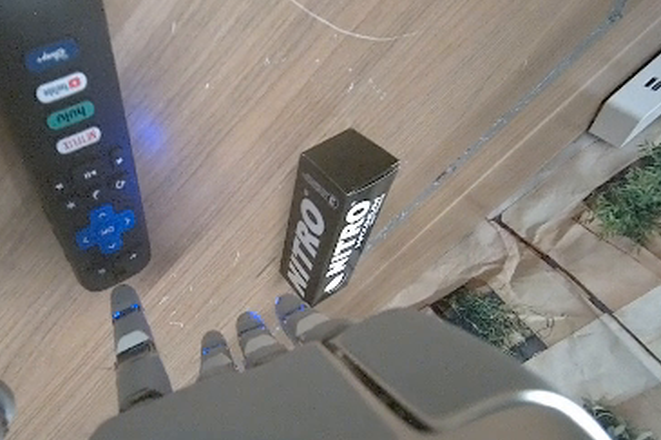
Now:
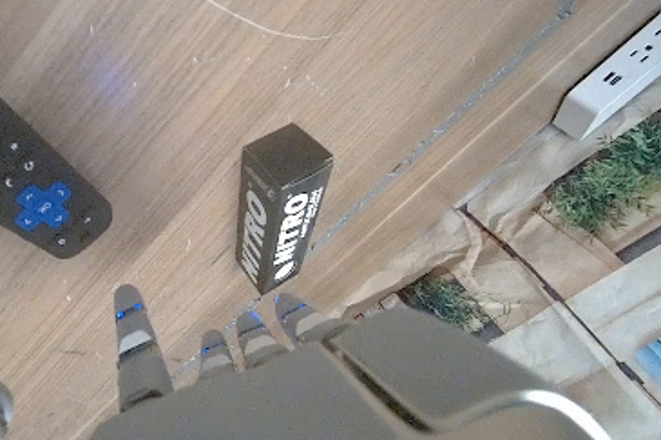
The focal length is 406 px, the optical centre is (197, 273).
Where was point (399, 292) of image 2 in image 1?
[432, 305]
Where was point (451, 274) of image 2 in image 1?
[488, 286]
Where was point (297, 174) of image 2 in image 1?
[362, 180]
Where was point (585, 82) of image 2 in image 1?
[625, 88]
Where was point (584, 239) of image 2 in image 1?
[630, 249]
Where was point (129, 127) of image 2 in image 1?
[196, 131]
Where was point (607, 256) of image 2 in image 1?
[657, 266]
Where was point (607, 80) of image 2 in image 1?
[649, 86]
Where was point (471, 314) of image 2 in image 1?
[511, 327]
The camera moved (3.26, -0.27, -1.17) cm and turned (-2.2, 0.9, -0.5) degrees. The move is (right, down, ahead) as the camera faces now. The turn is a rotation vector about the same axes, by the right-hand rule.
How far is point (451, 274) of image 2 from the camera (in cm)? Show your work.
Match in image 1: (488, 286)
Lens distortion: small
With the camera's turn undone = (488, 286) rotated by (2.2, -0.9, 0.5) degrees = (478, 273)
Shift in x = 478 - 451 = 27 px
Pixels from centre = 478 - 197 = 281 px
Depth = (focal length × move right - pixels from centre × move ahead) / shift = (406 × 3.26 - 281 × (-1.17)) / 27 = (1323.56 - (-328.77)) / 27 = 1652.33 / 27 = 61.2 cm
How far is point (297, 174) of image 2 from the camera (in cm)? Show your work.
Match in image 1: (362, 180)
Lens distortion: small, but non-square pixels can throw off triangulation
Depth ≈ 25.0 cm
